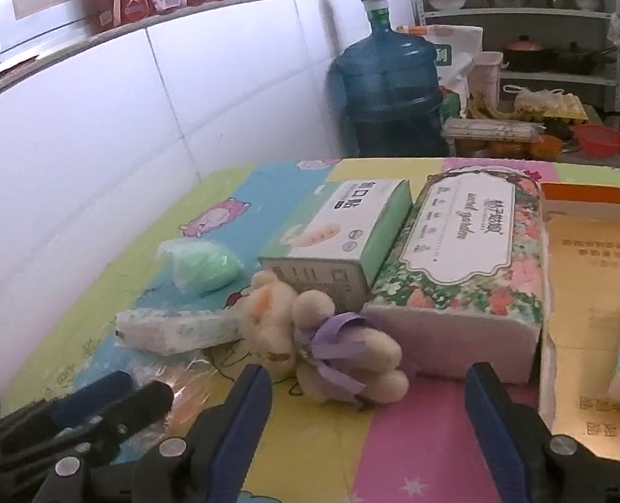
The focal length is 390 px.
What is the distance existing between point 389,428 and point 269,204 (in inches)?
11.66

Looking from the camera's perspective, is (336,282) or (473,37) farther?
(473,37)

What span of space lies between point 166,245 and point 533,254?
28.5 cm

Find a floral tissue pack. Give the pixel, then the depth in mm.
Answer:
(463, 271), 169 mm

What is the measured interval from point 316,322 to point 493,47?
210.9cm

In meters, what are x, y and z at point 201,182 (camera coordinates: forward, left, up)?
(0.564, 0.168, 0.105)

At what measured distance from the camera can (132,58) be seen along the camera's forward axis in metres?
0.46

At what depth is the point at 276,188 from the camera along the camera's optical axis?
453 millimetres

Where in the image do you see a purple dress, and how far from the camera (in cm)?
(325, 346), 17.1 cm

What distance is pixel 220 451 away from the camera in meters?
0.07

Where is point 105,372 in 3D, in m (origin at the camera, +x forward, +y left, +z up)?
(0.277, 0.175, -0.096)

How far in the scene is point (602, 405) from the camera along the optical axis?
137 millimetres

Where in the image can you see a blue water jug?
(388, 84)

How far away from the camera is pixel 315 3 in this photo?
32.98 inches

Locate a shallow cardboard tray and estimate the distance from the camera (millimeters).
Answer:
[582,234], 238 millimeters

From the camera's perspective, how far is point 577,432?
0.13 metres

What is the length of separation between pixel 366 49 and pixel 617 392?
95.6 centimetres

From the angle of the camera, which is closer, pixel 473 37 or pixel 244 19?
pixel 244 19

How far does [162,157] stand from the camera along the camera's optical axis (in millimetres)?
531

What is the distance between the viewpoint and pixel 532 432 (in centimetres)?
6.9

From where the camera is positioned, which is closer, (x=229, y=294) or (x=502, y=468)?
(x=502, y=468)

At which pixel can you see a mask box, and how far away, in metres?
(338, 234), 0.209 metres
